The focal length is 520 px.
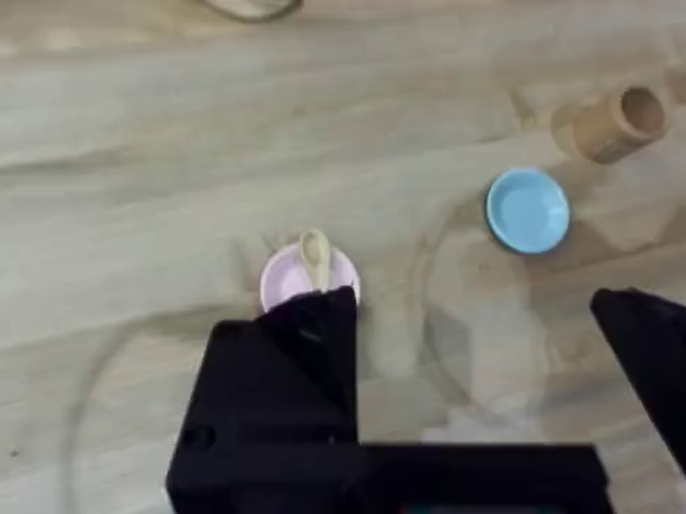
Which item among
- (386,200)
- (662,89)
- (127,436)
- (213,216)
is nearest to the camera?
(127,436)

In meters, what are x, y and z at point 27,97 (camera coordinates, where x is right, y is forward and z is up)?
(-0.244, 0.412, 0.123)

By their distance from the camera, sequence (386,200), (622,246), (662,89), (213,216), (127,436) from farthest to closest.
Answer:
(662,89) > (622,246) > (386,200) > (213,216) > (127,436)

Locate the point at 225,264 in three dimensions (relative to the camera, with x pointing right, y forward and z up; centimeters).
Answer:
(-9.3, 41.3, -0.6)

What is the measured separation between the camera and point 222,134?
0.433m

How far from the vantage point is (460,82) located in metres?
0.483

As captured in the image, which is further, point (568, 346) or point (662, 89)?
point (662, 89)

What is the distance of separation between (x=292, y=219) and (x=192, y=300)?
102mm

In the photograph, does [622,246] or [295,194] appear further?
[622,246]

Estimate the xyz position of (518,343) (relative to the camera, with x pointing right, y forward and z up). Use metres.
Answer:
(0.151, 0.444, -0.075)

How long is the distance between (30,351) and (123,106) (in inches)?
7.87

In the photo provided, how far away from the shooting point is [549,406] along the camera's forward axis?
439 millimetres

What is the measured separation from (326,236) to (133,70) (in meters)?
0.207

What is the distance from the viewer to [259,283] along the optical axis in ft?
1.363

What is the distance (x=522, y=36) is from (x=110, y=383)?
1.566ft

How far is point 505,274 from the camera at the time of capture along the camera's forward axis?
0.454 m

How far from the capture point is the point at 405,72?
1.556ft

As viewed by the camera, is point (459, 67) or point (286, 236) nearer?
point (286, 236)

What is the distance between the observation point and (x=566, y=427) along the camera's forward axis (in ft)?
1.437

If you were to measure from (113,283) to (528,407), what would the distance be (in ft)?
1.143

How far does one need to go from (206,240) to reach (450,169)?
0.723 feet

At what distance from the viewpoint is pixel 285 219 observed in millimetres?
429

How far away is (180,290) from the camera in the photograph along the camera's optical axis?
15.90 inches
